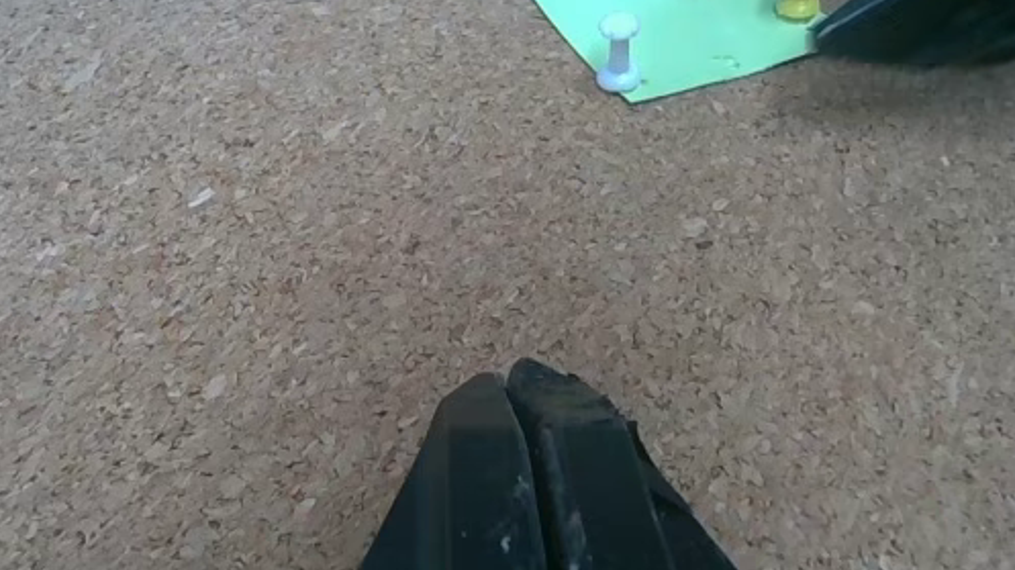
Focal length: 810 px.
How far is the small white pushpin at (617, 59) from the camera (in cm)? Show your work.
True size ≈ 1.4 cm
Edges: (617, 13), (617, 90)
Size in pixels = 90 − 13 = 77 px
Depth = focal length × true size ÷ size in pixels = 810 × 1.4 ÷ 77 = 14.7 cm
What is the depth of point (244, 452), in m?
0.103
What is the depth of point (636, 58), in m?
0.150
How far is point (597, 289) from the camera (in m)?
0.118
